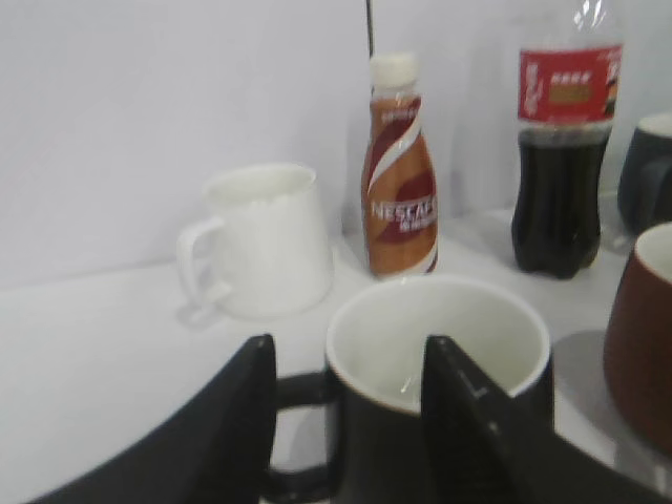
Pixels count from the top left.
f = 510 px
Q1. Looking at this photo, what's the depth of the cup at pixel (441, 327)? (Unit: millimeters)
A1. It's roughly 217 millimeters from the lens.

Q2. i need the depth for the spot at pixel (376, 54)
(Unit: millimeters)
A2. The spot at pixel (376, 54) sits about 427 millimeters away.

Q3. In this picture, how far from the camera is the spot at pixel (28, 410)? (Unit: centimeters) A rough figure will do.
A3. About 30 centimeters.

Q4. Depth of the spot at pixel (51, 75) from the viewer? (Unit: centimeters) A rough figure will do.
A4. Roughly 39 centimeters from the viewpoint.

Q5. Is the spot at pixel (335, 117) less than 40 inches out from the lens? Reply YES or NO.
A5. YES.

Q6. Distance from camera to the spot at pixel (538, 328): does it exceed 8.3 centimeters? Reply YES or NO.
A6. YES.

